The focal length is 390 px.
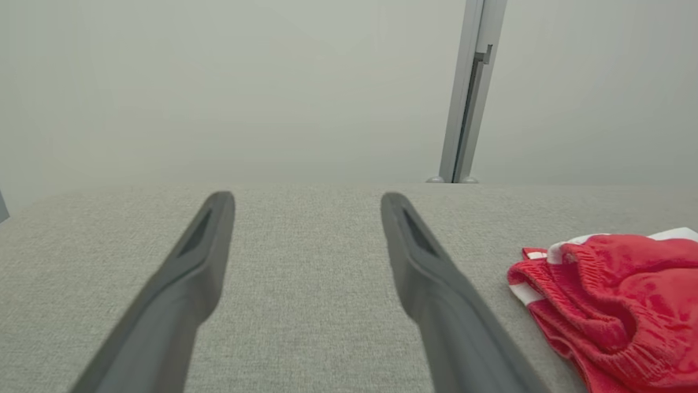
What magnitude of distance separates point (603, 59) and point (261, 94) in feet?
2.08

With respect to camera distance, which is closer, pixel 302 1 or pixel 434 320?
pixel 434 320

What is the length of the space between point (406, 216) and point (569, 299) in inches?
8.59

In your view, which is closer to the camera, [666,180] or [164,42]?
[164,42]

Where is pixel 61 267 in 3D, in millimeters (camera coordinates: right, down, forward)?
(-251, 63, 319)

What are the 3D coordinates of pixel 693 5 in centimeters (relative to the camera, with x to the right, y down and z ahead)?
(60.6, -33.6, 68.6)

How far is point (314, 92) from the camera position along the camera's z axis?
28.54 inches

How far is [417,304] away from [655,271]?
0.902 feet

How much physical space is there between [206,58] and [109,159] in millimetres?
309

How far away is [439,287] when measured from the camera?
7.6cm

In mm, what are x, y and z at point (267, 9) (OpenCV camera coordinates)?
(-142, -325, 650)

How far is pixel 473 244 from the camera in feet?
1.20

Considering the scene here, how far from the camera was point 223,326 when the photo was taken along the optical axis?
10.59 inches

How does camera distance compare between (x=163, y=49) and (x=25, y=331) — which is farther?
(x=163, y=49)

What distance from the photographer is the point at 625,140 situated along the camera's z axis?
805mm

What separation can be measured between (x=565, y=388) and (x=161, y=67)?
74.1 centimetres

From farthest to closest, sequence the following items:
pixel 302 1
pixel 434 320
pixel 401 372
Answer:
1. pixel 302 1
2. pixel 401 372
3. pixel 434 320

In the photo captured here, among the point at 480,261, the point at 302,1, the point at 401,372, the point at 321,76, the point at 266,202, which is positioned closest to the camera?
the point at 401,372

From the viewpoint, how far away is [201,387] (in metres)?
0.23

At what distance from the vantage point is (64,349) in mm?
244

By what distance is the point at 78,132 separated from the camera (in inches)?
28.91

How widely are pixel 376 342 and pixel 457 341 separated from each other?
0.21 meters

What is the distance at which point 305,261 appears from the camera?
336mm
